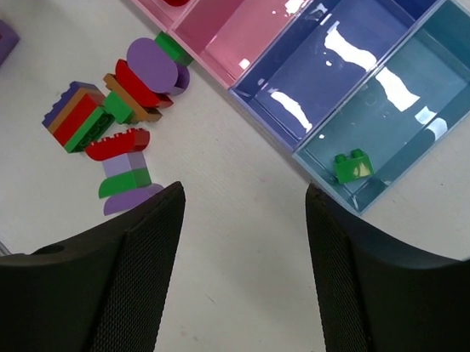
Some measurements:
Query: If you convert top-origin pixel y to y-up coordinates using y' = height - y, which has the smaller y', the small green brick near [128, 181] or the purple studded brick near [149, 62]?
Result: The small green brick.
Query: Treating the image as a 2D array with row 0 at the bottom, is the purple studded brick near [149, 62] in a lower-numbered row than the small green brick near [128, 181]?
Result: No.
